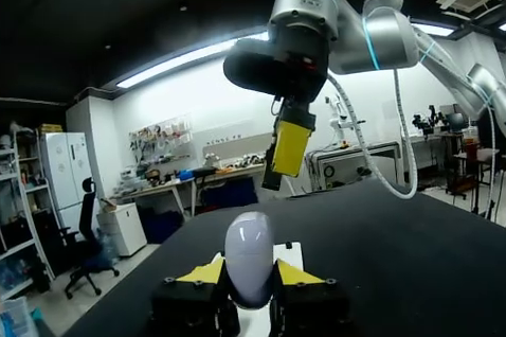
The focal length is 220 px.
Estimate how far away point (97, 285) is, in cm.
167.3
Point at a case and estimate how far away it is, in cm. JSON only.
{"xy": [249, 254], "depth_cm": 9.2}
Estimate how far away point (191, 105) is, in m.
3.246
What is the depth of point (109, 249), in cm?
215.3
